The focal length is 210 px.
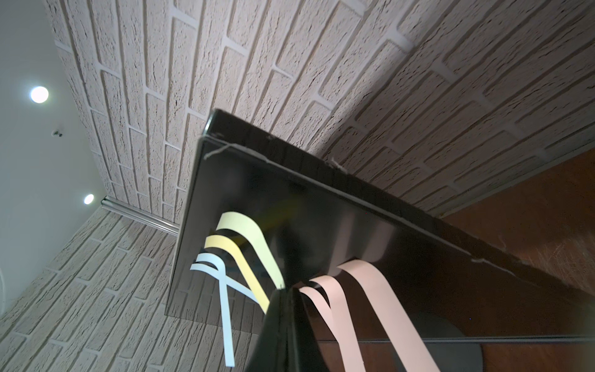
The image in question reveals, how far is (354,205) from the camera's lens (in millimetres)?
84

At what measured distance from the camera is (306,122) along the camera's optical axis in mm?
436

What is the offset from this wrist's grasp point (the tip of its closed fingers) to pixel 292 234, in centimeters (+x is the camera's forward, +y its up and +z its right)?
(1.2, 2.6, 0.2)

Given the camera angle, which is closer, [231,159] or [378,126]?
[231,159]

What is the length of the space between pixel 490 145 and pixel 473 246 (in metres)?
0.419

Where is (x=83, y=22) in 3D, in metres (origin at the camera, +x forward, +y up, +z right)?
(0.382, 0.274, -0.376)

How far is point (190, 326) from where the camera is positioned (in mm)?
780

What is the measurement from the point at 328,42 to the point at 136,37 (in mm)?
349

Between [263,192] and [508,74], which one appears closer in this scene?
[263,192]

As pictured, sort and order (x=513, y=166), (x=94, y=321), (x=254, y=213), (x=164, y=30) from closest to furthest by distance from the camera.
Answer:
(x=254, y=213) < (x=164, y=30) < (x=513, y=166) < (x=94, y=321)

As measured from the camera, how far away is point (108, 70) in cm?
43.8

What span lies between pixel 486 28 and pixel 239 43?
1.189ft

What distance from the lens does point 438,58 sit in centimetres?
31.7

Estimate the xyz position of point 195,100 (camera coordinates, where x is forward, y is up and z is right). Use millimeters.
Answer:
(451, 165, -200)

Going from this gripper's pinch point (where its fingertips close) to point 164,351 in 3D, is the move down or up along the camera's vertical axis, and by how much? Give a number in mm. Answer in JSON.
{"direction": "down", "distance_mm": 489}

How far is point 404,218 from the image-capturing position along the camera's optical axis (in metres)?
0.092

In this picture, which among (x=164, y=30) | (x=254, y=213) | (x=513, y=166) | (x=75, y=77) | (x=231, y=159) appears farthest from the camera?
(x=75, y=77)

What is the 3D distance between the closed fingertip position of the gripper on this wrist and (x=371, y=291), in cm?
5.4

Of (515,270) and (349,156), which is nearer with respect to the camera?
(515,270)

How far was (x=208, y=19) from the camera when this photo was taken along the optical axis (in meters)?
0.341

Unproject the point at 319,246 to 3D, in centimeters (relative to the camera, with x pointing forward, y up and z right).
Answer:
(11.5, -3.2, 1.7)

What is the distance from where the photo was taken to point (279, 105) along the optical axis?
1.380ft

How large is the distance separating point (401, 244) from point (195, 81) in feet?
1.491

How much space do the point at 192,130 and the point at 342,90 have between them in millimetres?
359

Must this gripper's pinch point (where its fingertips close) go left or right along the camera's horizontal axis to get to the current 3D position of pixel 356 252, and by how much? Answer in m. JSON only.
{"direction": "right", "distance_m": 0.037}

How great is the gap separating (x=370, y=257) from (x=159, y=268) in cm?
95.5

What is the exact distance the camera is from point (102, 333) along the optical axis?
0.678 m
